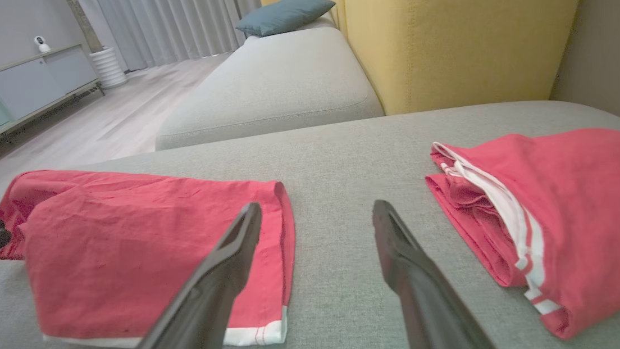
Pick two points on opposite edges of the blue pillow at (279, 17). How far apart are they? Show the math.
True size: about 52.8 cm
Endpoints: (243, 31), (327, 0)
Size in the image = sqrt((327 - 243)^2 + (31 - 0)^2) = 90 px
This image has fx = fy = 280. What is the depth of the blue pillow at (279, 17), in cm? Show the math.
Depth = focal length * true size / size in the image = 280 * 52.8 / 90 = 164.3 cm
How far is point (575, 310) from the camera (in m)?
0.150
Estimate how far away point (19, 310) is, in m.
0.238
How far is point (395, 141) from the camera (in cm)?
35.7
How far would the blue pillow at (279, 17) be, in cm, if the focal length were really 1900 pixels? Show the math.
Depth = focal length * true size / size in the image = 1900 * 52.8 / 90 = 1114.7 cm
